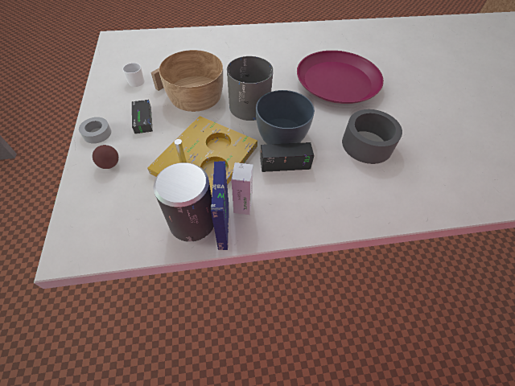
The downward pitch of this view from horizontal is 55 deg.
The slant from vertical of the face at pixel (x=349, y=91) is 90 deg.
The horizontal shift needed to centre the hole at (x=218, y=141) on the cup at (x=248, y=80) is 135 millimetres.
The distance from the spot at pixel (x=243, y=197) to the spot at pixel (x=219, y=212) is 93 millimetres.
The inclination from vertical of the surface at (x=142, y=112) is 90 deg.
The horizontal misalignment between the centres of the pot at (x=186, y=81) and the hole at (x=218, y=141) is 170 millimetres.
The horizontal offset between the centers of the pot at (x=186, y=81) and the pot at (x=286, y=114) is 221 millimetres.
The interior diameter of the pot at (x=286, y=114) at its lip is 104 millimetres.
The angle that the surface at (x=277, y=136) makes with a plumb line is 6 deg.
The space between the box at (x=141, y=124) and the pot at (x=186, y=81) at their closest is 38 millimetres.
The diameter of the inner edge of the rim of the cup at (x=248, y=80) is 88 millimetres.
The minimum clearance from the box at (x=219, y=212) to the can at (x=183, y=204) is 6 millimetres.
